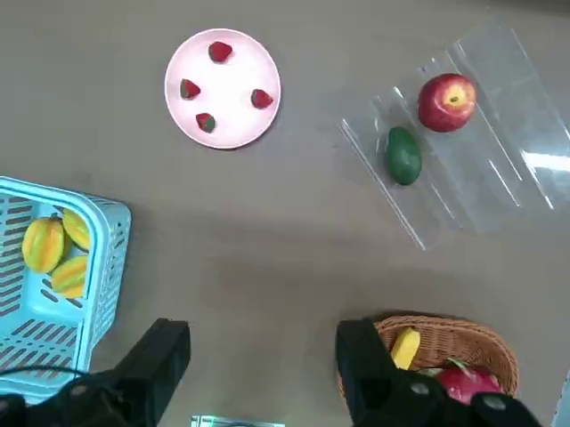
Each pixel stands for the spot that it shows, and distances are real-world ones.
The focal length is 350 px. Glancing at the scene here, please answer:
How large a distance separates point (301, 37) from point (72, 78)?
16.12 inches

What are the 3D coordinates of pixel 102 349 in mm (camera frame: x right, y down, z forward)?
(-372, 266, 688)

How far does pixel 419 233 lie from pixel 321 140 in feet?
0.858

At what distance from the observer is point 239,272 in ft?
2.196

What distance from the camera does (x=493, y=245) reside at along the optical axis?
0.674 m

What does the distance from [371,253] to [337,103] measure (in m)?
0.291

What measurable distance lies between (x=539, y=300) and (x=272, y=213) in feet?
1.872

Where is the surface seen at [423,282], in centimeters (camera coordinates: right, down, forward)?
(27.0, 13.0, 68.3)

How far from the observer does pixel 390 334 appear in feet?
2.209

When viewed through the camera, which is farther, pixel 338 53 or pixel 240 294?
pixel 240 294

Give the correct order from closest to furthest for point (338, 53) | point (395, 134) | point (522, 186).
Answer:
point (395, 134), point (338, 53), point (522, 186)

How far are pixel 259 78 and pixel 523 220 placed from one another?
0.570 metres

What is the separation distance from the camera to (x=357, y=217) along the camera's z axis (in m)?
0.658

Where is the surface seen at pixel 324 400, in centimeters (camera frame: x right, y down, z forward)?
(7.8, 38.8, 72.2)

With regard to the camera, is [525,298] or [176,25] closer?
[176,25]

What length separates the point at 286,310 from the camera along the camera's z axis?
685 mm

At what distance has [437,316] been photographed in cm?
69.5

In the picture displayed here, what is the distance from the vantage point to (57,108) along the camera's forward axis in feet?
1.999

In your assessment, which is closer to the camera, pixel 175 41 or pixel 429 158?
pixel 175 41

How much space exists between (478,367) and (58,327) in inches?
32.00

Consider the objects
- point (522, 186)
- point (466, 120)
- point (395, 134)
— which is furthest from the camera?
point (522, 186)

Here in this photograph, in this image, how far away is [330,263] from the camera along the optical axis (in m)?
0.671

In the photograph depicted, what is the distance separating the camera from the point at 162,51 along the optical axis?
0.598 metres
